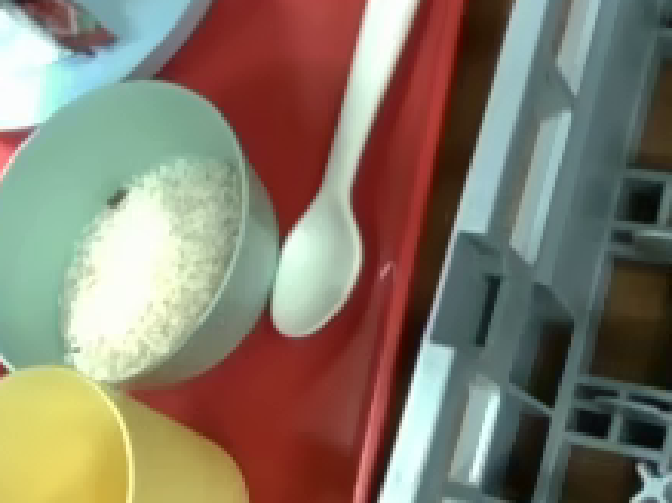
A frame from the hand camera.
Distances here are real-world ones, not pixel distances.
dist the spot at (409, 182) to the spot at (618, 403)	11.9 centimeters
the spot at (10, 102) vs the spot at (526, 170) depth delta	18.8 centimeters
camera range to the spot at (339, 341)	36.5 centimeters
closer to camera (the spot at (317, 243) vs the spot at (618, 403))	the spot at (618, 403)
